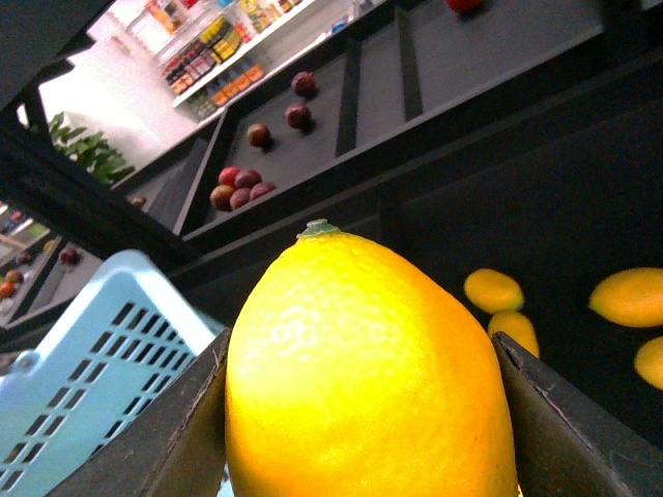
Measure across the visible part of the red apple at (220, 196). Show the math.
Physical size ≈ 7.3 cm
Edge pixels: (217, 209), (224, 184)
Size in the image = √((224 - 217)² + (209 - 184)²) = 26 px
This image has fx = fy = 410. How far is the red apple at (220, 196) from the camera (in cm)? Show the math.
Depth = focal length × physical size / size in the image = 410 × 7.3 / 26 = 115.1 cm
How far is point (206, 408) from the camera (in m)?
0.074
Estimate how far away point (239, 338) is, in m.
0.083
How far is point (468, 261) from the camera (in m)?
0.632
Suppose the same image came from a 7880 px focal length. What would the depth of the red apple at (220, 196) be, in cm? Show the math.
Depth = focal length × physical size / size in the image = 7880 × 7.3 / 26 = 2212.5 cm
